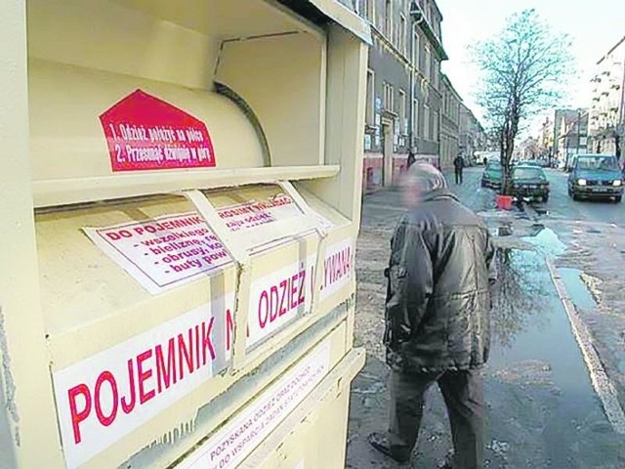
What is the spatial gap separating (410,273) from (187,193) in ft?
5.81

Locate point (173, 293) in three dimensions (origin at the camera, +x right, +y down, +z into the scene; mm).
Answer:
(-289, 123, 1250)

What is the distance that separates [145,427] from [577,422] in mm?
3692

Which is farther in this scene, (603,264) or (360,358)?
(603,264)

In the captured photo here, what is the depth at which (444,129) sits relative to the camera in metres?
52.0

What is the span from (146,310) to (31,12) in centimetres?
83

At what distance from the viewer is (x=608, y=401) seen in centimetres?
441

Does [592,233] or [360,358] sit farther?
[592,233]

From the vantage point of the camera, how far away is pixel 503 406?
429 cm

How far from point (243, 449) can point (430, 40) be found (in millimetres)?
40552

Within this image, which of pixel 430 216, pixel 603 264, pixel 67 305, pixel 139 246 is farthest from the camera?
pixel 603 264

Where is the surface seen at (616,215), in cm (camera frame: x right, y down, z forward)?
(886, -55, 1752)

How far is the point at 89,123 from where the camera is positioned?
5.07 feet

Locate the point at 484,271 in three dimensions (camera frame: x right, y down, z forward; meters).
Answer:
(0.88, 0.19, 3.07)

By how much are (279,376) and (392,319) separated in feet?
4.63

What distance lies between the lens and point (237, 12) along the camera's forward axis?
189cm

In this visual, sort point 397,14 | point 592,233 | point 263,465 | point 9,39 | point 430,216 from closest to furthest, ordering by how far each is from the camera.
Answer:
1. point 9,39
2. point 263,465
3. point 430,216
4. point 592,233
5. point 397,14

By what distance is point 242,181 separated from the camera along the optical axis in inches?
61.5

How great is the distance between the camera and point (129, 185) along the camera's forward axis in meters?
1.17

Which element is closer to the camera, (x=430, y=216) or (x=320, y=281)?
(x=320, y=281)

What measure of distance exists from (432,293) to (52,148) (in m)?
2.03

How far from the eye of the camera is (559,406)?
4.30 meters

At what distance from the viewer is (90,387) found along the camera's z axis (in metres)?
1.03
